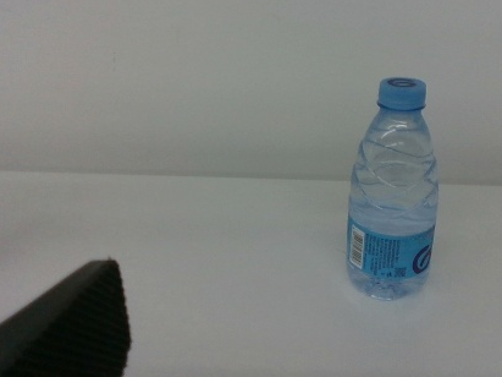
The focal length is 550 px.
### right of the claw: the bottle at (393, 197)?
yes

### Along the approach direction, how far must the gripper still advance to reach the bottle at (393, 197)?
239 millimetres from the fingertips.

